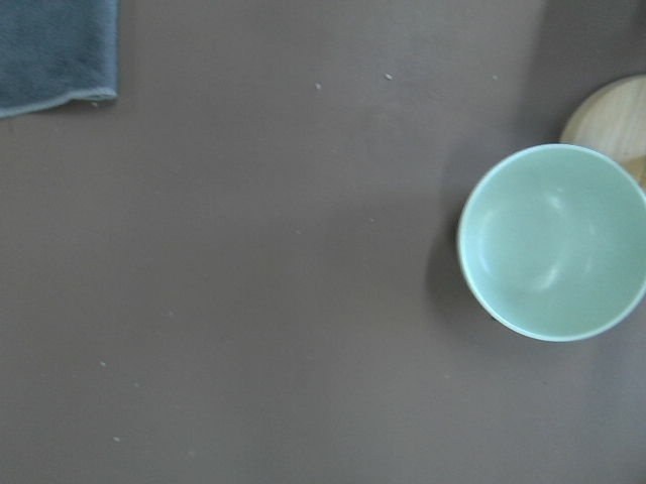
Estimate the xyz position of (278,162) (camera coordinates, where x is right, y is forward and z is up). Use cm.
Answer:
(-3.6, 35.9, 6.0)

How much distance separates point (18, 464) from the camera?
353mm

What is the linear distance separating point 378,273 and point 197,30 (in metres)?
0.232

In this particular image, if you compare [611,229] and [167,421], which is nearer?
[611,229]

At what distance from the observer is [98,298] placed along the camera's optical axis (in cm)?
35.5

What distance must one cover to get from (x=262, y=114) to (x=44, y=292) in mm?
214

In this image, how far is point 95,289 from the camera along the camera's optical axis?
1.163ft

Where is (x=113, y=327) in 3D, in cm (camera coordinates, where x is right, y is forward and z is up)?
(-16.0, 35.5, -6.6)

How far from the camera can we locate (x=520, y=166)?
1.101 ft

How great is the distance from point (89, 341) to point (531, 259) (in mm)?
340

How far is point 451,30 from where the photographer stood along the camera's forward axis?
0.362m

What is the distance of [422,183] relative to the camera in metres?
0.362

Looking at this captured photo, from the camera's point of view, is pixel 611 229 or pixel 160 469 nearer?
pixel 611 229

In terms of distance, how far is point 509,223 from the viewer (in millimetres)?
353

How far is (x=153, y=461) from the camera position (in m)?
0.356

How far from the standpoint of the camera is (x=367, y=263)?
1.184 ft

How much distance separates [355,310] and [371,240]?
5.5cm

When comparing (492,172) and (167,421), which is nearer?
(492,172)

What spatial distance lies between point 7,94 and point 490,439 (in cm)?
45.5

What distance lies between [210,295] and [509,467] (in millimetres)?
267

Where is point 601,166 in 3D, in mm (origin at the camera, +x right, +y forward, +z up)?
(190, 321, 51)
